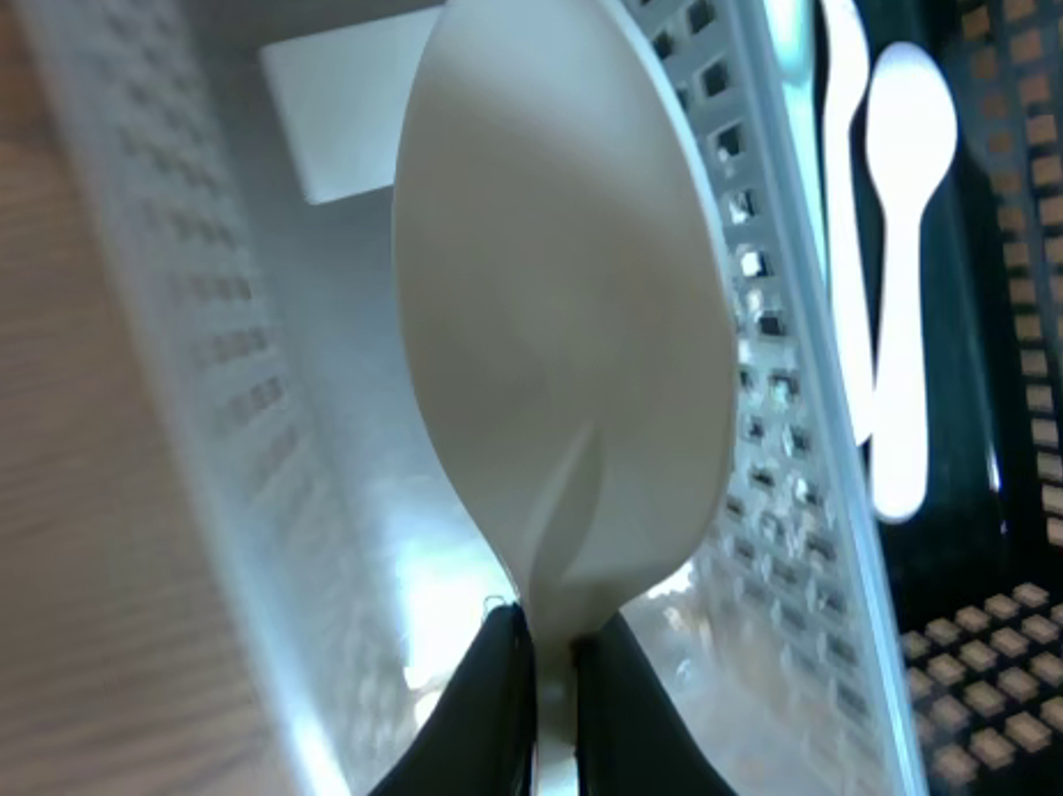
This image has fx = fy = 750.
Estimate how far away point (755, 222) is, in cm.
15.9
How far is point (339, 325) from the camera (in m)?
0.217
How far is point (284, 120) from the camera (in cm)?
21.0
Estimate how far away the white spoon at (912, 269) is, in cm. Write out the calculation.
Real size ≈ 15.7 cm
Edge pixels: (912, 44), (912, 514)
Size in the image = 514 − 44 = 470 px
Depth = focal length × real size ÷ size in the image = 750 × 15.7 ÷ 470 = 25.1 cm
